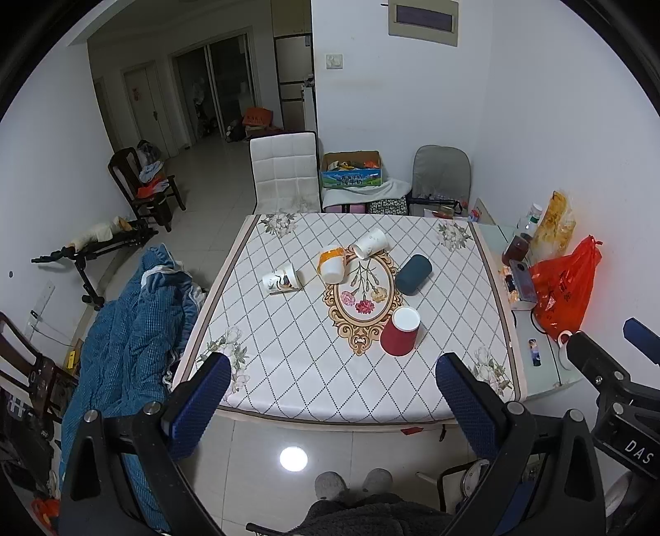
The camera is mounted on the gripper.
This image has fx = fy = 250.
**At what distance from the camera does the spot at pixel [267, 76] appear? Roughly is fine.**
About 10 ft

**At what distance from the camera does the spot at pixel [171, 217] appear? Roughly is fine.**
About 8 ft

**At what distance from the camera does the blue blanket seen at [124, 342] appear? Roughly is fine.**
About 3 ft

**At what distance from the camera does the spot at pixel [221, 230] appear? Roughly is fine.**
About 7 ft

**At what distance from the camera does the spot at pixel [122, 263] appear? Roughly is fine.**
About 6 ft

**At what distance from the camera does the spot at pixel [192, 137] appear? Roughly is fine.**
About 13 ft

